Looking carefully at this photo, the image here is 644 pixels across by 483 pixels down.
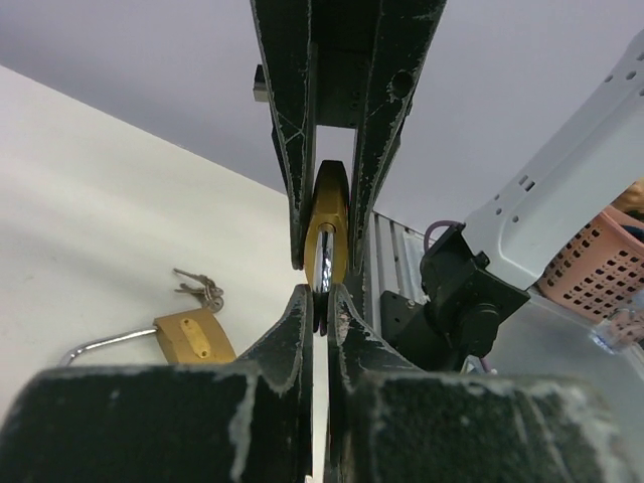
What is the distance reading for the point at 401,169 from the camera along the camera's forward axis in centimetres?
62.2

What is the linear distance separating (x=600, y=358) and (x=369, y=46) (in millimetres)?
687

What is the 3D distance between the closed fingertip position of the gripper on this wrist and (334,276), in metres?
0.008

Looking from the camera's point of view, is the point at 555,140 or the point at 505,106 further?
the point at 505,106

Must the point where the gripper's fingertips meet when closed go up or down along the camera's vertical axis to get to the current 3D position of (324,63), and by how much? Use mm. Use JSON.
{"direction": "up", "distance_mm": 92}

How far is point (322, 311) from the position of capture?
112 mm

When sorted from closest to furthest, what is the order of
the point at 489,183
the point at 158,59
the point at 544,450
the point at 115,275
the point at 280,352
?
1. the point at 544,450
2. the point at 280,352
3. the point at 115,275
4. the point at 158,59
5. the point at 489,183

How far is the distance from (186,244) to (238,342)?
126 mm

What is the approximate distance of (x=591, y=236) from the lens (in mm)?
646

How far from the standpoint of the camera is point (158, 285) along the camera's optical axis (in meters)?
0.342

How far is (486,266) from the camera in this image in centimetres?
30.6

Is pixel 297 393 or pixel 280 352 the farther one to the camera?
pixel 280 352

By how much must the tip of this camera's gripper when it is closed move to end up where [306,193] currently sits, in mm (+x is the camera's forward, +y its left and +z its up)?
(6, 6, 38)

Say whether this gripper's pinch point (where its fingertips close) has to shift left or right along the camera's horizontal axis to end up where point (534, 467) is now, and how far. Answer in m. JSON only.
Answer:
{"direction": "right", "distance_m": 0.018}

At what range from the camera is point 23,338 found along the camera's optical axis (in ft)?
0.844

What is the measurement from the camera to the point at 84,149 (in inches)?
17.36

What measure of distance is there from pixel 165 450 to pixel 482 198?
0.672 m

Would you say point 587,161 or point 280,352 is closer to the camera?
point 280,352

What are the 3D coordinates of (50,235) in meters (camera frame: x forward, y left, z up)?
(0.331, 0.236, 0.004)

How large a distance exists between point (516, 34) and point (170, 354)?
1.818 feet

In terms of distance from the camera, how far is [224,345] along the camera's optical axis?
12.10 inches

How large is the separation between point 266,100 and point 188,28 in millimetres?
433

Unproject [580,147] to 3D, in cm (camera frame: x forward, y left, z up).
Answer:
(25.9, -16.8, 6.2)

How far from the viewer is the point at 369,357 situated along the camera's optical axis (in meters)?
0.080

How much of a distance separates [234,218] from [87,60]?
1.142 feet

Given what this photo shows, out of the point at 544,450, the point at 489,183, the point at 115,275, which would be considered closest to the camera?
the point at 544,450

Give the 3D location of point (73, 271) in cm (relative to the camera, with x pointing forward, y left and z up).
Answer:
(31.4, 20.6, -2.5)
